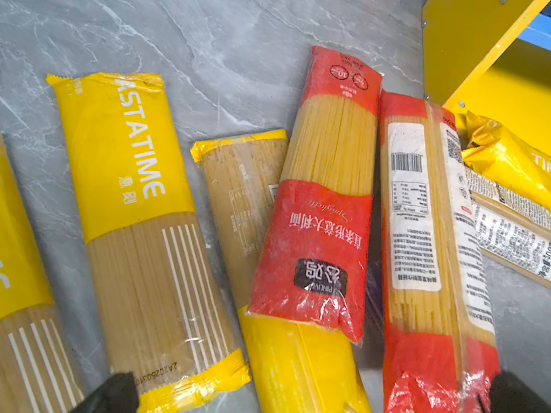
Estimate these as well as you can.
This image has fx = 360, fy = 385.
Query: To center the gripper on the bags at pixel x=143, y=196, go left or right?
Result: Left.
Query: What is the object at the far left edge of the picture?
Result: It is a packet of long dry pasta with yellow packaging, partly cut off by the edge.
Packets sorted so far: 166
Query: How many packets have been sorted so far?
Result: 166 packets have been sorted so far.
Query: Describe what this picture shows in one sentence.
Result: Several yellow and red packets of long dry pasta lie on a grey marbled surface, with part of a yellow box-like object at the upper right.
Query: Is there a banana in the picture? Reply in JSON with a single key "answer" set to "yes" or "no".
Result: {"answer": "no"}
